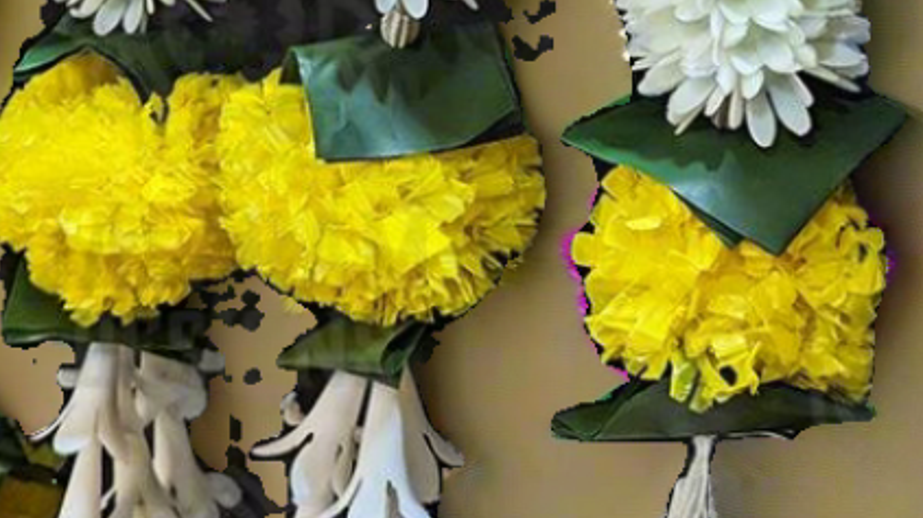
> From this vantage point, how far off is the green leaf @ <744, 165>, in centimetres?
about 65.8 centimetres
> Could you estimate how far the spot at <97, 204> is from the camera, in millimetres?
about 745 millimetres
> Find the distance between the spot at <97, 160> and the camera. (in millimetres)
about 744 millimetres
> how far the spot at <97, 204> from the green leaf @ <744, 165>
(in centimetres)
about 16.2 centimetres
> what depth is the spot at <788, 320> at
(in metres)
about 0.662 metres
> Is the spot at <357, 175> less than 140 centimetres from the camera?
yes
